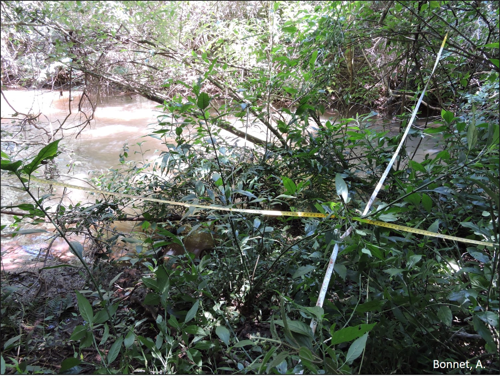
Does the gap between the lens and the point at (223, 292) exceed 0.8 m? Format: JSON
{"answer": true}
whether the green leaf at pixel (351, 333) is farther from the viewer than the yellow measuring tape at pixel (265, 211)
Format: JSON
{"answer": false}
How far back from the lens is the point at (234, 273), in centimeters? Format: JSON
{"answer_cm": 125.8}
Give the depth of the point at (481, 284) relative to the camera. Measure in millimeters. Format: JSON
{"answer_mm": 852}
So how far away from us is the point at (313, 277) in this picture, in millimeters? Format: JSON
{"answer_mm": 1076}
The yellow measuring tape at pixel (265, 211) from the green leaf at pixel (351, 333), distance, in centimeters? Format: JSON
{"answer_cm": 41.9}
